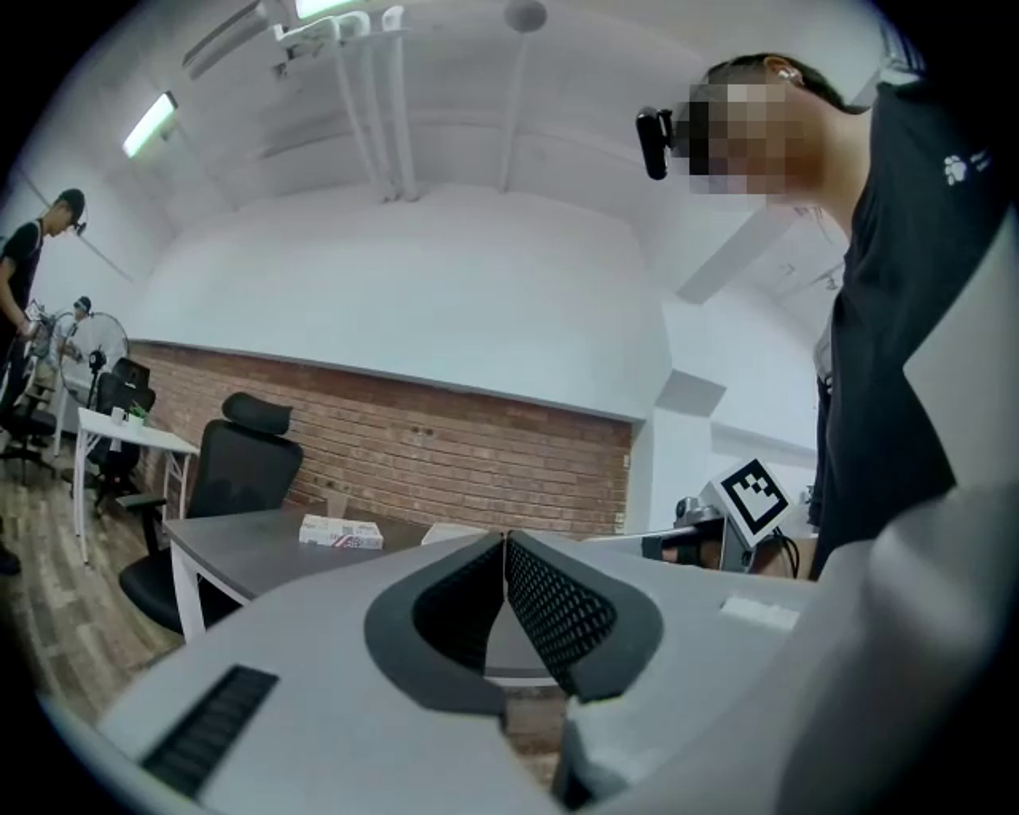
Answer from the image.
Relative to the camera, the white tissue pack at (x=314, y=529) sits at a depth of 568 millimeters.
